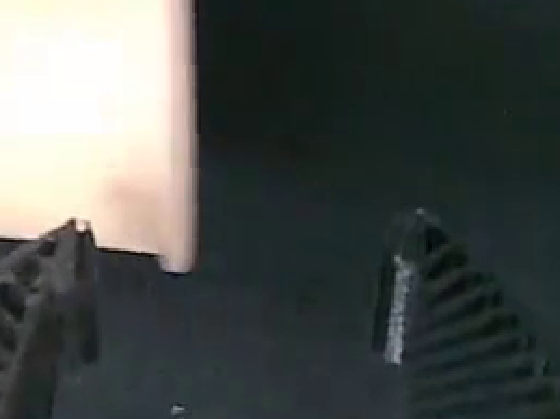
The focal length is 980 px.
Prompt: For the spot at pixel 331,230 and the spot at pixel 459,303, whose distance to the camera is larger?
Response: the spot at pixel 331,230

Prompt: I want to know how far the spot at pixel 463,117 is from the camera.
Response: ~0.197m

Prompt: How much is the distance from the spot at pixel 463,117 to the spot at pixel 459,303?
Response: ~0.084m

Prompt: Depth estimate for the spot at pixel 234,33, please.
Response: ~0.189m

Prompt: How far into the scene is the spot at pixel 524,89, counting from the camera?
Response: ~0.198m

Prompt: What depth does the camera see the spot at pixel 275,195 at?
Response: ~0.196m

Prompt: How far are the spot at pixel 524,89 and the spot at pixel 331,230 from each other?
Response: ~0.046m

